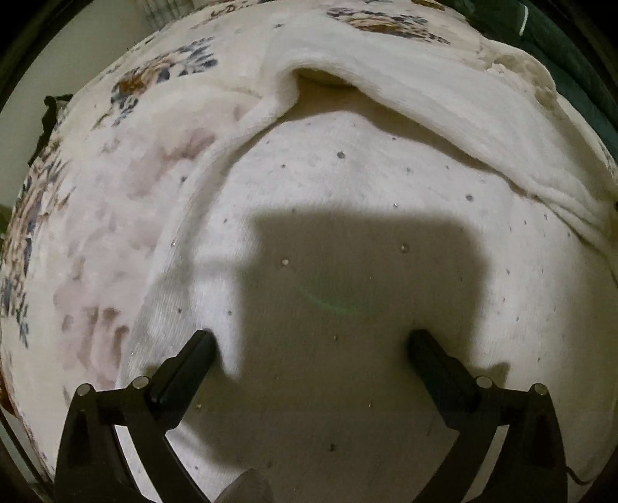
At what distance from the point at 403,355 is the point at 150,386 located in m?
0.104

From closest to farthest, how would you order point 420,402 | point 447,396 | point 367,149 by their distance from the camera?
1. point 447,396
2. point 420,402
3. point 367,149

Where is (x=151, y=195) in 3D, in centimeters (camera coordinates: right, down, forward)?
(-8.0, -3.4, 9.7)

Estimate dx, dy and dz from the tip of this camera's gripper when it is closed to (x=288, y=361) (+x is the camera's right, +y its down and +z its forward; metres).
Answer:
(-0.009, 0.007, -0.036)

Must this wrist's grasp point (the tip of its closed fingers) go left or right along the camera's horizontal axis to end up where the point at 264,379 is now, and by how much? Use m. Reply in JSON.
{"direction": "left", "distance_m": 0.020}

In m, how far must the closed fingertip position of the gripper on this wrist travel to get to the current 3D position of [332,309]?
0.036

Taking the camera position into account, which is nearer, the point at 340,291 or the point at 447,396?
the point at 447,396

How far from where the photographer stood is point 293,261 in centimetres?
10.2

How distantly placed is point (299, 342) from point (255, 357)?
0.068 feet

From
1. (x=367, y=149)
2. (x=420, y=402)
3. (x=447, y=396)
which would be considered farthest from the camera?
(x=367, y=149)

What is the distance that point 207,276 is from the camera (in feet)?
0.330

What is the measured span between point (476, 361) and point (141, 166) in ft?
0.682

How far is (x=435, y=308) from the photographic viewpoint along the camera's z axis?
9.7 centimetres

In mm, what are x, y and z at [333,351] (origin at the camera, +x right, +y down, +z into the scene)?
(10, 38, 95)

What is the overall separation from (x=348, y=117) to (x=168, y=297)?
0.427 feet

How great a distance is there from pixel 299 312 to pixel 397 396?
59 mm

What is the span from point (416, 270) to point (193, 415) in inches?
5.02

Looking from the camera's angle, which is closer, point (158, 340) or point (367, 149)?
point (158, 340)

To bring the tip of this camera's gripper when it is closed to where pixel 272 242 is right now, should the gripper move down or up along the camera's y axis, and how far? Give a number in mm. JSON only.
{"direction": "up", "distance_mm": 43}

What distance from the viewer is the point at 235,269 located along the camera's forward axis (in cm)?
10.0

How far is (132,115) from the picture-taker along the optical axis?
12.1cm

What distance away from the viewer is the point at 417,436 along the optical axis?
0.082 m

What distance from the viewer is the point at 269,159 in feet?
0.359

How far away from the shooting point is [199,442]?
0.269 feet

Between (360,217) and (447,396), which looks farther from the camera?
(360,217)

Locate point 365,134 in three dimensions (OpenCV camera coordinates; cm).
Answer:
(2.9, -6.7, 11.0)

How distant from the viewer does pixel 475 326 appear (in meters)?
0.093
